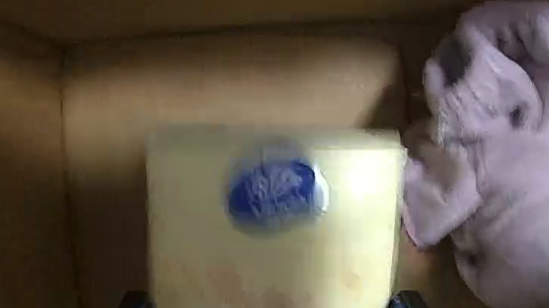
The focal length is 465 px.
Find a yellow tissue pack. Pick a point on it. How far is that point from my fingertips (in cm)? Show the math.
Where the fingertips would meet: at (270, 297), depth: about 13.1 cm
Yellow tissue pack: at (273, 282), depth: about 10.1 cm
Ahead = object depth - fingertip depth = 10.1 - 13.1 = -3.0 cm
Right of the fingertips: about 0.1 cm
Down from the fingertips: about -1.2 cm
Total distance = sqrt(ahead^2 + right^2 + down^2) = sqrt((-3.0)^2 + 0.1^2 + (-1.2)^2) = 3.2 cm
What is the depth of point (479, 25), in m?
0.109
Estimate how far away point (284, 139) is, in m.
0.099
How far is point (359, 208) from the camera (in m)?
0.101
